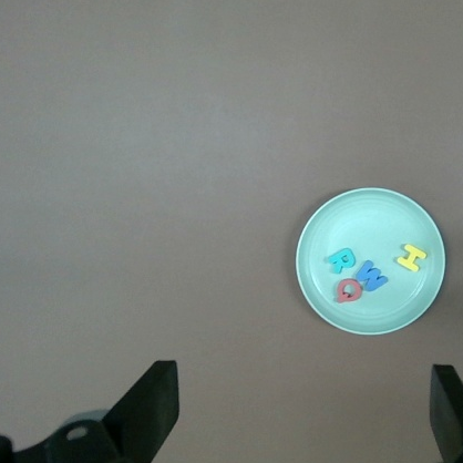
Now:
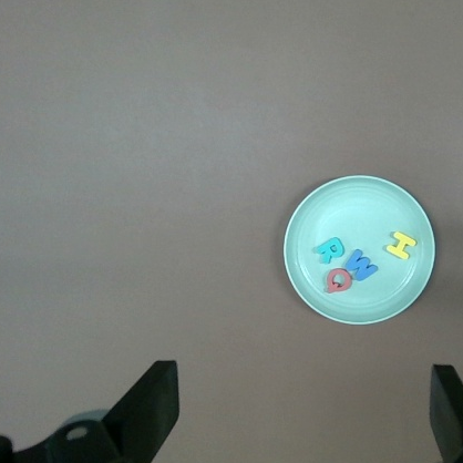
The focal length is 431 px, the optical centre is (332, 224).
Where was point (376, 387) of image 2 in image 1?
[382, 397]
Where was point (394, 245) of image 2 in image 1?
[405, 257]
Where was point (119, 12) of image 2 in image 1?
[141, 21]
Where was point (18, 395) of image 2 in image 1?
[24, 396]
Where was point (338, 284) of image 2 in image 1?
[348, 294]
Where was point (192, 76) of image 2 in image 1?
[211, 85]
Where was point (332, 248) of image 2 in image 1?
[344, 258]
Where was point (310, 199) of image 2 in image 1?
[324, 210]
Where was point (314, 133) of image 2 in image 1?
[329, 144]
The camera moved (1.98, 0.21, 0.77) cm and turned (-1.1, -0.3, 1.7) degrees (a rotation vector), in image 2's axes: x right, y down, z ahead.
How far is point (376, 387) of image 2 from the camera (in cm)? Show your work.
In image 1: (382, 397)
Lens distortion: small
Without the rotation = (382, 397) rotated by (1.1, 0.3, -1.7) degrees = (389, 386)
Parallax in x = 389 - 376 = 13 px
Pixels from centre = 389 - 332 = 57 px
Depth = (focal length * move right - pixels from centre * move ahead) / parallax = (431 * 1.98 - 57 * 0.77) / 13 = (853.38 - 43.89) / 13 = 809.49 / 13 = 62.3 cm
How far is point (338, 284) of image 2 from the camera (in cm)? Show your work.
In image 1: (348, 294)
Lens distortion: small
Without the rotation = (348, 294) rotated by (1.1, 0.3, -1.7) degrees = (352, 285)
Parallax in x = 352 - 338 = 14 px
Pixels from centre = 352 - 332 = 20 px
Depth = (focal length * move right - pixels from centre * move ahead) / parallax = (431 * 1.98 - 20 * 0.77) / 14 = (853.38 - 15.4) / 14 = 837.98 / 14 = 59.9 cm
